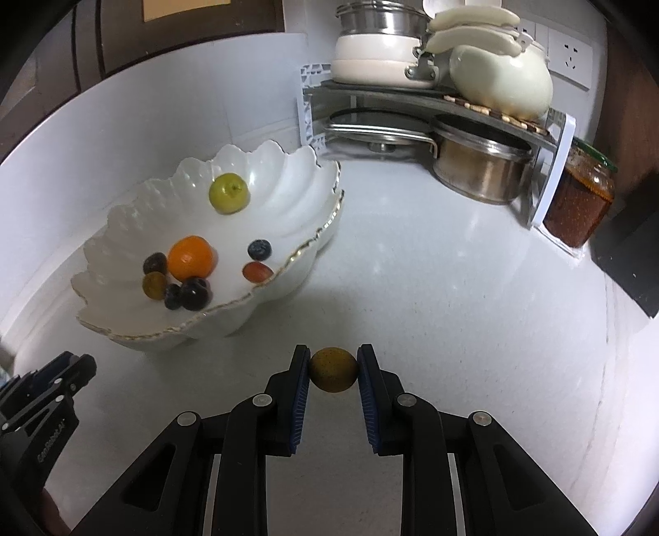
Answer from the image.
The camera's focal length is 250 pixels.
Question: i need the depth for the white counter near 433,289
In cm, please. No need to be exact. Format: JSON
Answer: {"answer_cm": 21}

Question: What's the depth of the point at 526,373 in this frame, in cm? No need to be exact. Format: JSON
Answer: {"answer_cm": 15}

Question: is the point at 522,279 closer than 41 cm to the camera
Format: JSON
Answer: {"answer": true}

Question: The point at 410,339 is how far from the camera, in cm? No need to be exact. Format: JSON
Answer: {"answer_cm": 18}

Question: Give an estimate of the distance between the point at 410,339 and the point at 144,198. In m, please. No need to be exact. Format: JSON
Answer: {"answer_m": 0.34}

